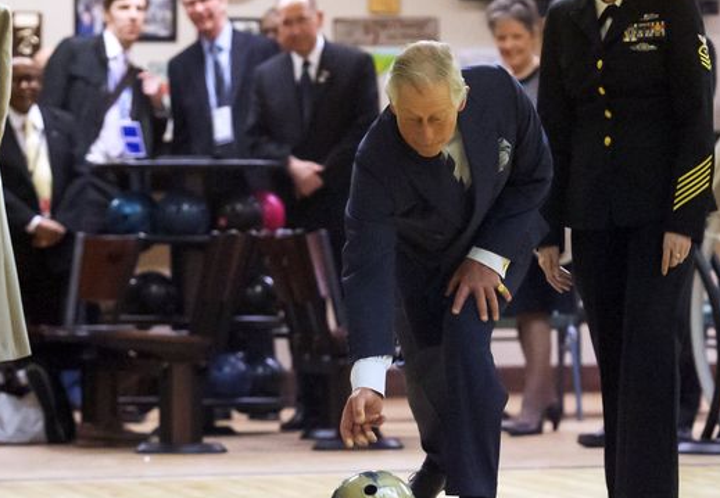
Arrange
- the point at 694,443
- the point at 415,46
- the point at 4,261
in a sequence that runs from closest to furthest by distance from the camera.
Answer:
1. the point at 415,46
2. the point at 4,261
3. the point at 694,443

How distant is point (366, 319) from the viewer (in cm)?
811

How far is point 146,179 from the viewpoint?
1541cm

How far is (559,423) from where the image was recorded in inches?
633

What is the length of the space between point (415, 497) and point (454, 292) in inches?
18.2

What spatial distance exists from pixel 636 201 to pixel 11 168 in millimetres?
6511

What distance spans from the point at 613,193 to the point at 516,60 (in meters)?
5.62

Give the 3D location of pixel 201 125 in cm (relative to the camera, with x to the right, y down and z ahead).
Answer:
(-65, -51, 1596)

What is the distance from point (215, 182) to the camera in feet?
50.1

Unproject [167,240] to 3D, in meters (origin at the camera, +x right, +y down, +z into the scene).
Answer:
(-0.73, -0.03, 14.82)

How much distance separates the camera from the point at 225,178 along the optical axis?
1533cm

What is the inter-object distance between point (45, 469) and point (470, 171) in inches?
186

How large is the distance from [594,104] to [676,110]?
0.92 ft

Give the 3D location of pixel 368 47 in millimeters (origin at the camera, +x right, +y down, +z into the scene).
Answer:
(44, -1071, 20730)

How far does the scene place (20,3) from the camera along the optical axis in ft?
66.9

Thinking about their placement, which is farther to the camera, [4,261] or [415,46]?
[4,261]

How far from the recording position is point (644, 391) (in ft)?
29.7

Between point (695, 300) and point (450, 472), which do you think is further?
point (695, 300)

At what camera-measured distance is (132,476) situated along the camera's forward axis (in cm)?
1248

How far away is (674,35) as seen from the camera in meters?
9.00

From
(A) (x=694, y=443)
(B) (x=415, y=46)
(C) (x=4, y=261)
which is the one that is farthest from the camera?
(A) (x=694, y=443)

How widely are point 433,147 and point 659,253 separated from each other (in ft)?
3.25

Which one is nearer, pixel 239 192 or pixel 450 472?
pixel 450 472
